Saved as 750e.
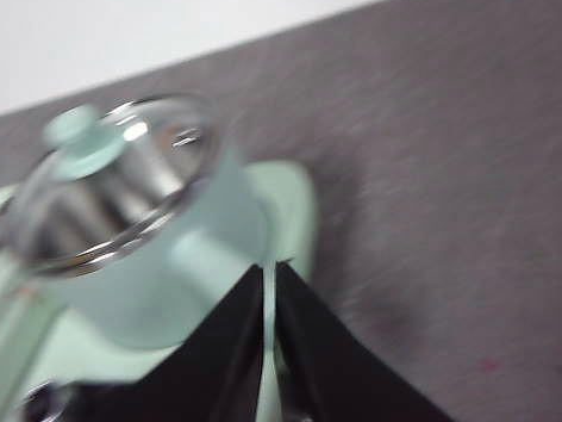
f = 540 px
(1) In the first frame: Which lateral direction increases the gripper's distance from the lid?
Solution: right
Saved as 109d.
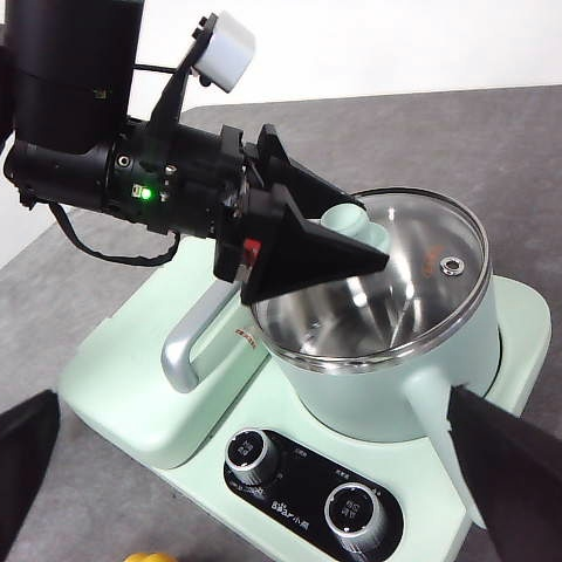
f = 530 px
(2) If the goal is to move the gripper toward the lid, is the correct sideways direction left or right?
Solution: right
